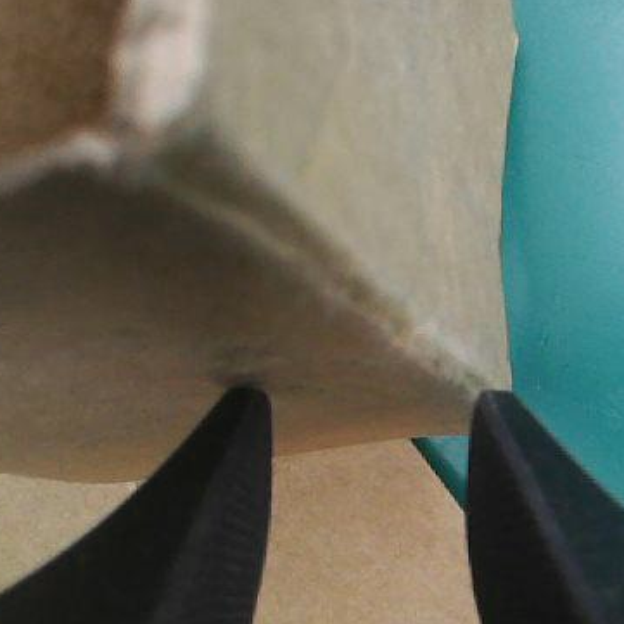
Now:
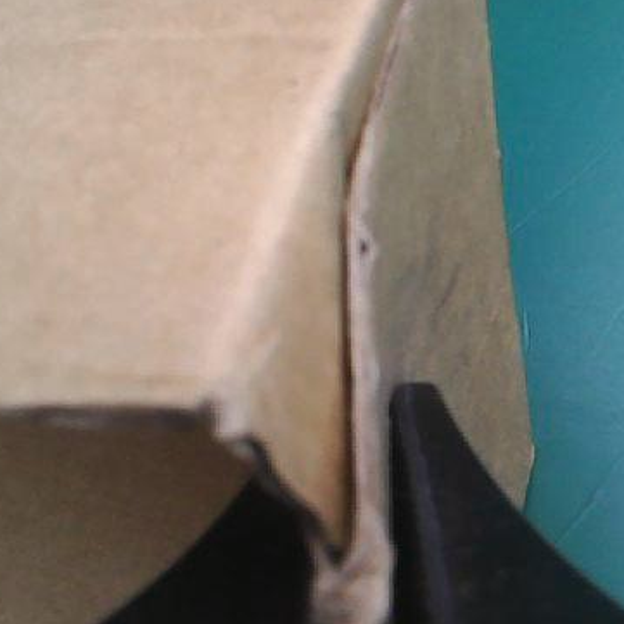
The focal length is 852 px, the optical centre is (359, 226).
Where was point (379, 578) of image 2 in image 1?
moved
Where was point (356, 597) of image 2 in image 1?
moved
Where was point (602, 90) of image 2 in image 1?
out of view
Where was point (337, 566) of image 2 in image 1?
on the gripper
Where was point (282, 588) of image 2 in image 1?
on the gripper
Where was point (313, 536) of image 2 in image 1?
on the gripper
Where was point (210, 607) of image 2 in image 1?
on the gripper
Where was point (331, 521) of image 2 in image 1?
on the gripper
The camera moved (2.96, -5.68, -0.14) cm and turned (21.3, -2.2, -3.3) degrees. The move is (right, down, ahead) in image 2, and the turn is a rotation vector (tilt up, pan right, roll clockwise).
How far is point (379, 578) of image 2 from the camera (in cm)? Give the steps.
Match in image 1: it moved, so can't triangulate
Depth by eye: about 8.3 cm
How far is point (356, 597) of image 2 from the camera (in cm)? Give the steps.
Match in image 1: it moved, so can't triangulate
Depth by eye: about 8.1 cm
